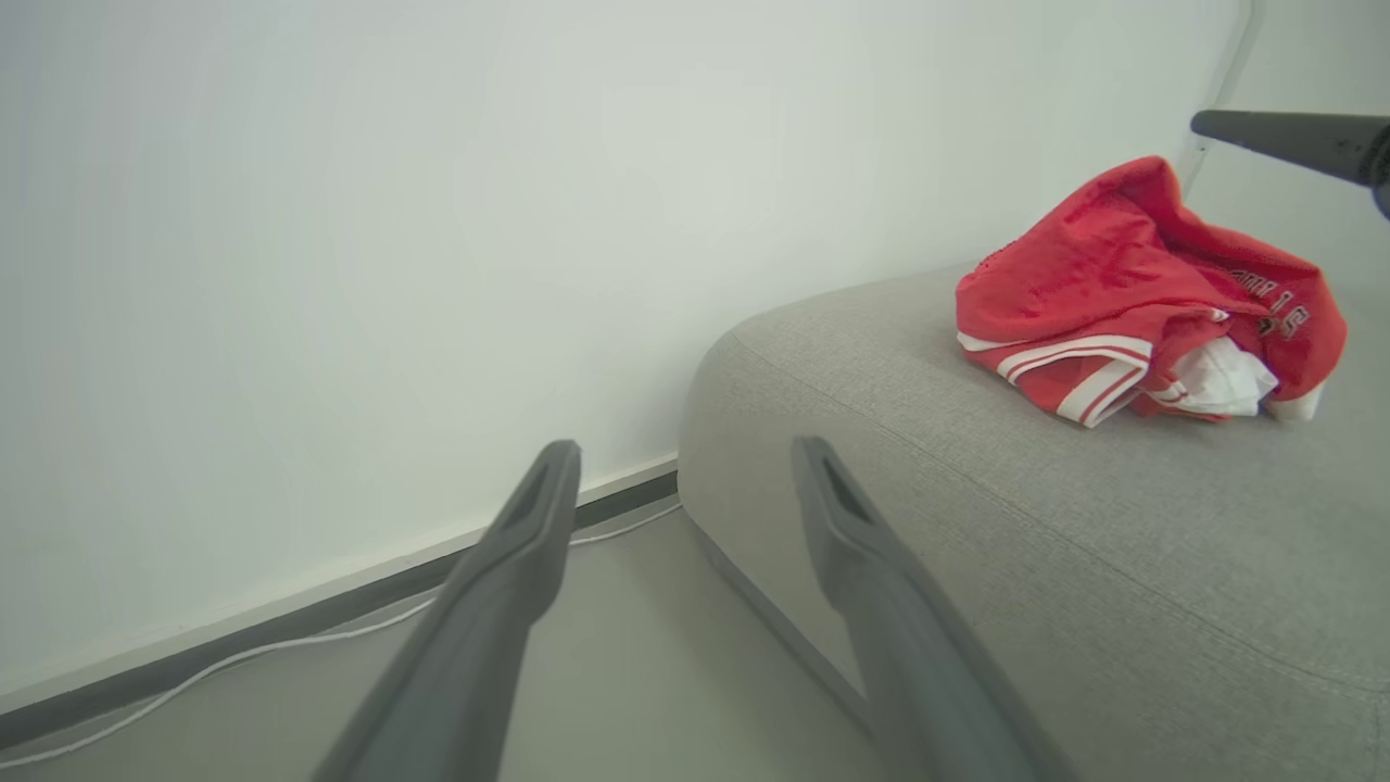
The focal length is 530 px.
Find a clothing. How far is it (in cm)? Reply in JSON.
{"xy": [1131, 282], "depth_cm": 34.3}
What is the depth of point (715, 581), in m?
0.71
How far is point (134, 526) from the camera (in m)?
0.46
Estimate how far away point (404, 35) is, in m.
0.40
